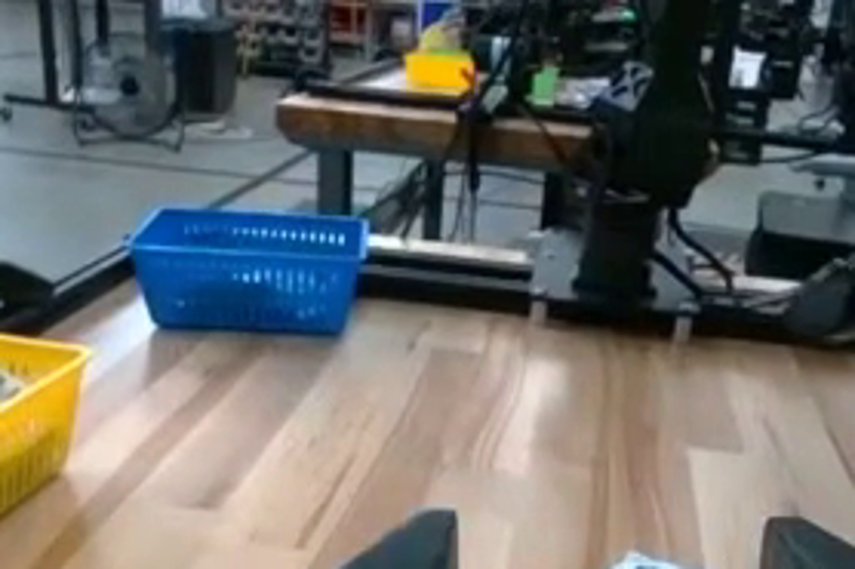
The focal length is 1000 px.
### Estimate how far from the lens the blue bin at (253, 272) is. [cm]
Approximately 65.9 cm.

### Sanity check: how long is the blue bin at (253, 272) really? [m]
Approximately 0.140 m.

